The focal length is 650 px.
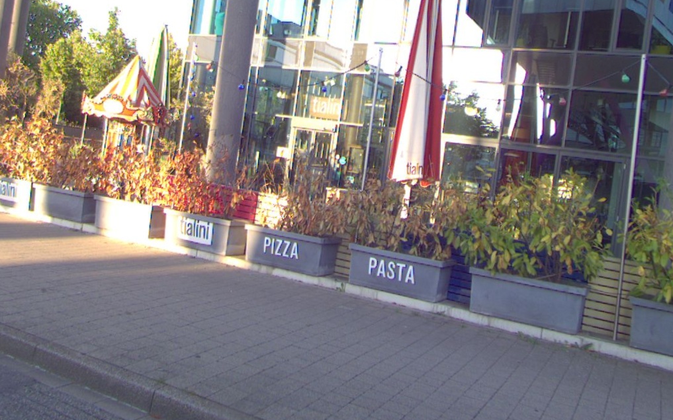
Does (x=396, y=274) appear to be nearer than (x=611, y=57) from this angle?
Yes

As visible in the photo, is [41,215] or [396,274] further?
[41,215]

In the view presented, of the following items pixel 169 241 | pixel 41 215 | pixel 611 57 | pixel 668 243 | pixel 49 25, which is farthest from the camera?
pixel 49 25

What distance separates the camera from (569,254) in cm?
619

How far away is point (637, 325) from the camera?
590 cm

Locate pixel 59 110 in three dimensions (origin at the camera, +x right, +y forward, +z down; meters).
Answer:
(-5.11, 11.58, -1.75)

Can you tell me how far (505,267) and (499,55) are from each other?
32.0 feet

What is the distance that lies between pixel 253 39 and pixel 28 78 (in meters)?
4.43

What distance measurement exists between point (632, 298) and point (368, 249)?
2.57 meters

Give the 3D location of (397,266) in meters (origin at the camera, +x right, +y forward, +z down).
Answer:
(0.60, 6.81, 0.55)

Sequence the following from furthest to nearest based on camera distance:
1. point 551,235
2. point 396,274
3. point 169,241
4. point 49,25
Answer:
point 49,25 → point 169,241 → point 396,274 → point 551,235

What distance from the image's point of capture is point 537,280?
6.35m

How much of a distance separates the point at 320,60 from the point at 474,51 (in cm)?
400

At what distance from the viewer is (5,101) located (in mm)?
11548

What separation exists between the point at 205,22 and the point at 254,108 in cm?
328

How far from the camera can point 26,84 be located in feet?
39.0

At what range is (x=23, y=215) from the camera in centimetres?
931

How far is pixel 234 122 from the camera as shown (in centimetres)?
1173

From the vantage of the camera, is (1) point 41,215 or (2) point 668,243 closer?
(2) point 668,243

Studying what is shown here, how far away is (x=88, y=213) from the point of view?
883 cm

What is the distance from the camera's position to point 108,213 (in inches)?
335

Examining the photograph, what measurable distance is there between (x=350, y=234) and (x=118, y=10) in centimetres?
2670

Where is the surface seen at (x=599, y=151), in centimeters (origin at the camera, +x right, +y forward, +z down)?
(550, 1411, -121)
